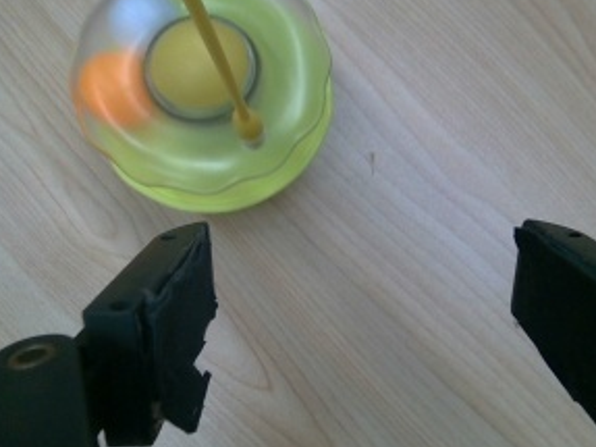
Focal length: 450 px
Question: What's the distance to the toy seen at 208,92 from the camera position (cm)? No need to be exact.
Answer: approximately 14 centimetres

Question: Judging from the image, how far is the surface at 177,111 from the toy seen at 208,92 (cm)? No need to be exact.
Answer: approximately 1 centimetre

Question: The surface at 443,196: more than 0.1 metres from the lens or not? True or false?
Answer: true

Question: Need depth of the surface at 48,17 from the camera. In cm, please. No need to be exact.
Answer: approximately 20 centimetres

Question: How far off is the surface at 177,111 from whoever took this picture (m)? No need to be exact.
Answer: approximately 0.15 metres

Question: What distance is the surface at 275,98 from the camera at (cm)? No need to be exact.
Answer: approximately 15 centimetres

